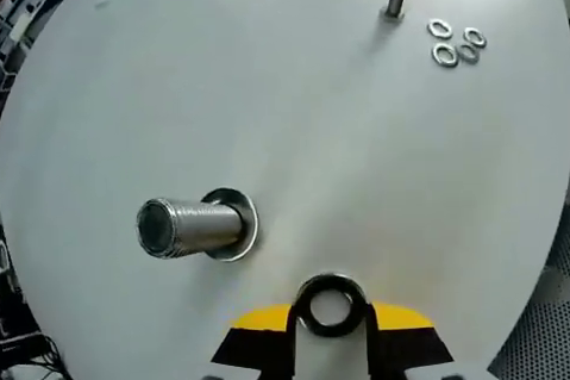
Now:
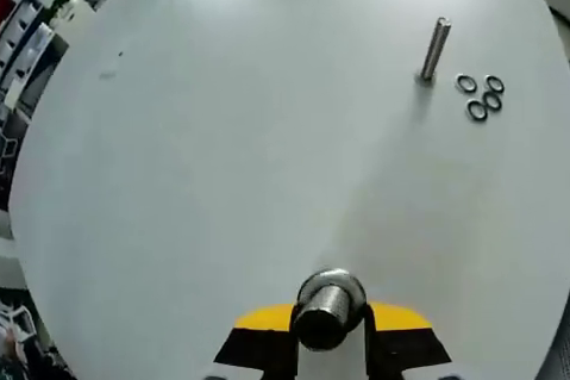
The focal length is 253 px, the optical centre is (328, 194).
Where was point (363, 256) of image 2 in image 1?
[277, 185]
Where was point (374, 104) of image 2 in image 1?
[327, 32]
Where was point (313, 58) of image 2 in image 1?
out of view
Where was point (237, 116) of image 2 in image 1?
[193, 38]
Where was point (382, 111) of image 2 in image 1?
[334, 39]
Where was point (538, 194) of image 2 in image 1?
[511, 163]
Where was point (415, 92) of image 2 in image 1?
[378, 27]
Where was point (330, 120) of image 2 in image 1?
[277, 44]
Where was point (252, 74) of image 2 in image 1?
[219, 2]
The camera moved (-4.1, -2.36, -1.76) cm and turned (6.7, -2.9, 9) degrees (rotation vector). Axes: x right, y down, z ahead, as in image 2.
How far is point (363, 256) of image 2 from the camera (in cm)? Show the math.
Same point in image 1: (277, 185)
Lens distortion: small
With the camera's turn undone = (277, 185) rotated by (-6.7, 2.9, -9) degrees = (292, 222)
Parallax in x = 292 - 363 = -71 px
Pixels from centre = 292 - 328 = -36 px
Depth = (focal length · move right - pixels from centre · move ahead) / parallax = (253 · (-4.1) - (-36) · (-1.76)) / (-71) = (-1037.3 - 63.36) / (-71) = -1100.66 / (-71) = 15.5 cm
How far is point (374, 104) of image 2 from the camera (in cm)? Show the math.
Same point in image 1: (327, 32)
Lens distortion: too large to triangulate
Depth ≈ 17.0 cm
